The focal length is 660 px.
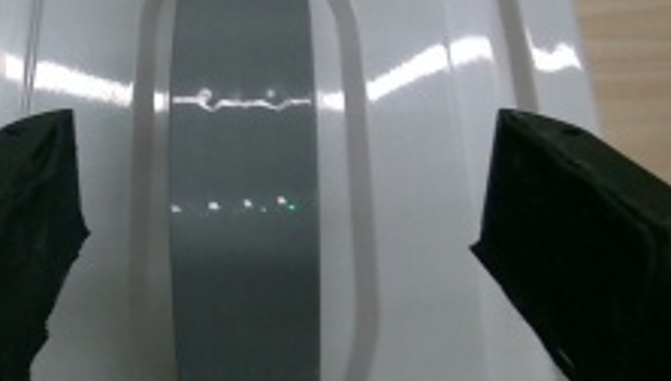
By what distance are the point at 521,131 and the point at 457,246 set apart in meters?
0.071

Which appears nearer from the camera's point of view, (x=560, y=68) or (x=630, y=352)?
(x=630, y=352)

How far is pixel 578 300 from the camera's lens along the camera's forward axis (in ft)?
0.283

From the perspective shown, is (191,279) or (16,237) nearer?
(16,237)

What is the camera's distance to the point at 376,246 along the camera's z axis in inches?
6.12

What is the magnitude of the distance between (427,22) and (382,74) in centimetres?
2.1

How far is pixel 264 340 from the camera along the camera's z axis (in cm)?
11.0

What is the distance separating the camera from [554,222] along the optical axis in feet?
0.294

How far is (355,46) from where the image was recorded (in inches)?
6.58

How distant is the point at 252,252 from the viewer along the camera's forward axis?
0.352 ft

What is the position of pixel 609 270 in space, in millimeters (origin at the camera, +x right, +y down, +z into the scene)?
(30, 9, 80)

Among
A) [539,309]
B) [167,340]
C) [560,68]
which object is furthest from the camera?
[560,68]

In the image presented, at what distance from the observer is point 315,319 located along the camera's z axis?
4.39 inches

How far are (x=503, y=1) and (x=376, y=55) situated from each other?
0.040 metres

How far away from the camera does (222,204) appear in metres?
0.106

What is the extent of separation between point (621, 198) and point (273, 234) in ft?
0.167

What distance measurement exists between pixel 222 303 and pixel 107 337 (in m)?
0.044

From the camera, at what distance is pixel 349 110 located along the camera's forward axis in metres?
0.162

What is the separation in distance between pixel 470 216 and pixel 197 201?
3.16 inches

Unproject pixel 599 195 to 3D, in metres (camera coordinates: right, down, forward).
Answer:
(0.030, 0.000, 0.081)

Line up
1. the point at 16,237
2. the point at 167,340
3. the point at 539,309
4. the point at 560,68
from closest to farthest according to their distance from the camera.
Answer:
the point at 16,237 < the point at 539,309 < the point at 167,340 < the point at 560,68

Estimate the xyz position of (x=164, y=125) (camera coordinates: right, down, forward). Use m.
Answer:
(-0.040, -0.015, 0.147)

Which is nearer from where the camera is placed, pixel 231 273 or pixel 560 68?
pixel 231 273
